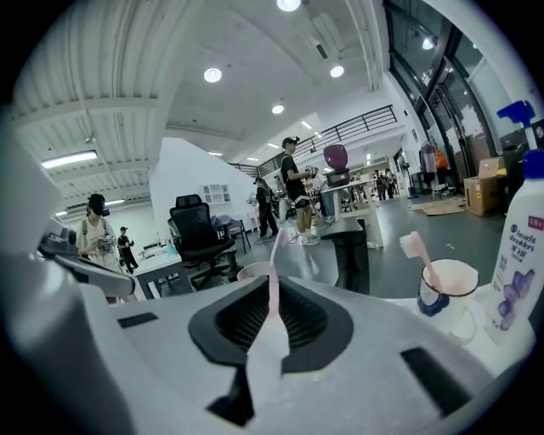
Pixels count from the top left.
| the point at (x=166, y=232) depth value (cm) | 225 |
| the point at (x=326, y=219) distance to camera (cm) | 309 |
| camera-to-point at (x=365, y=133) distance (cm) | 387 |
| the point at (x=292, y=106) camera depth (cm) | 533 |
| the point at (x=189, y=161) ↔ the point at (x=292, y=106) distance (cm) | 556 |
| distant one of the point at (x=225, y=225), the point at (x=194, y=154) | point at (x=194, y=154) |
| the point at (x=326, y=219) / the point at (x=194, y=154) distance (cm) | 445 |
